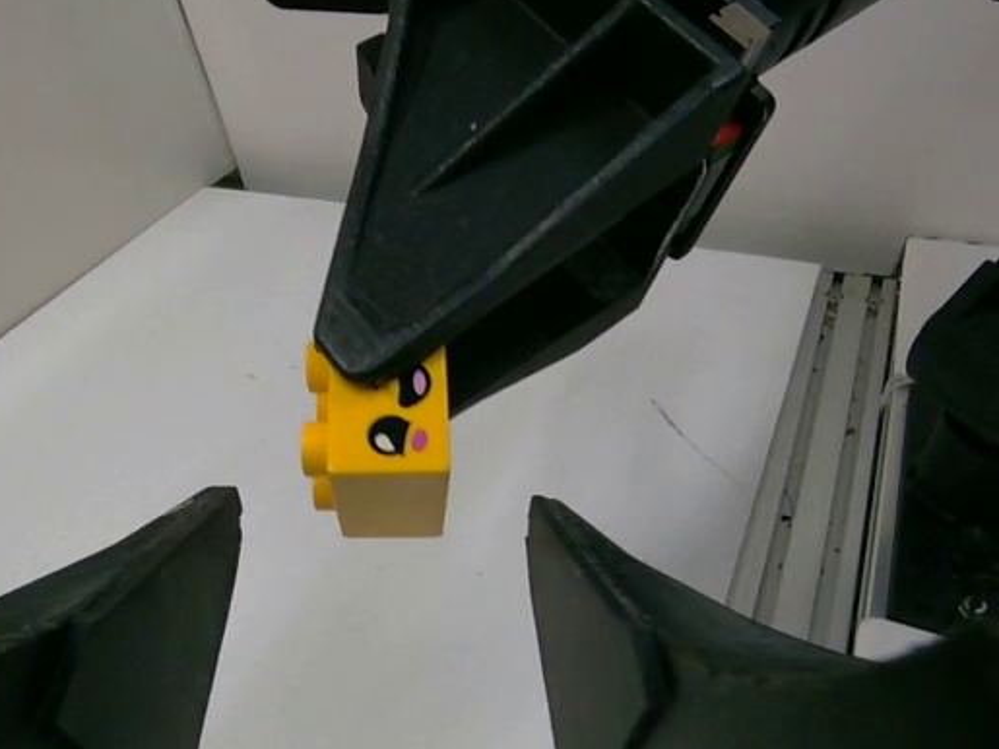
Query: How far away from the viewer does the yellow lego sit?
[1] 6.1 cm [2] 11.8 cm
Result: 2
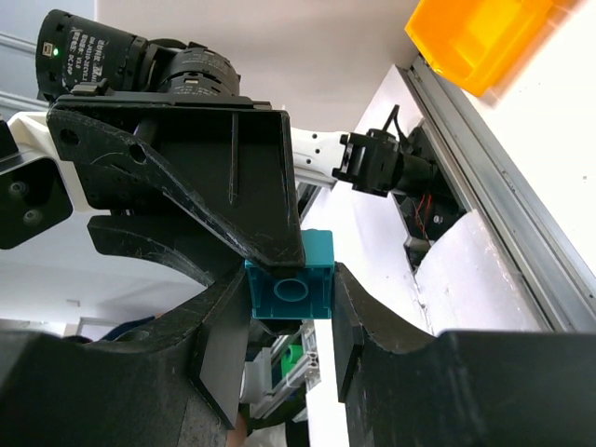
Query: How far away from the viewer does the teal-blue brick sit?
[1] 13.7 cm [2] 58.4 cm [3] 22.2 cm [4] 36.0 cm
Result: 1
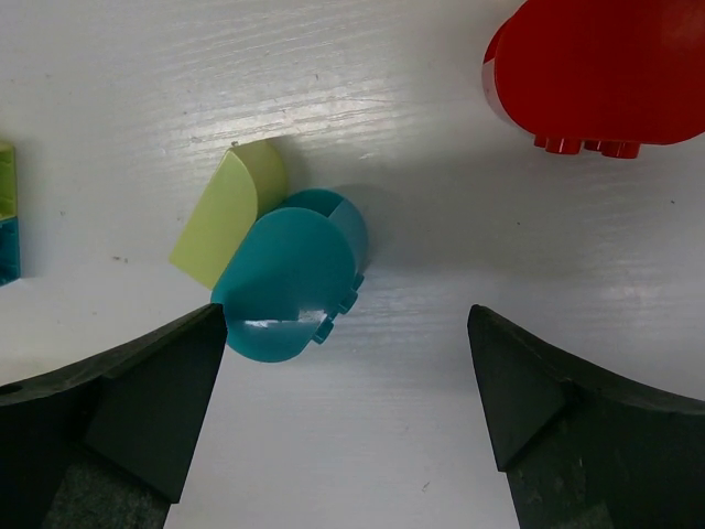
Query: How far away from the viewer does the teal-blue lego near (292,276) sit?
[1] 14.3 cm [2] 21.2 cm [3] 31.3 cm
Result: 1
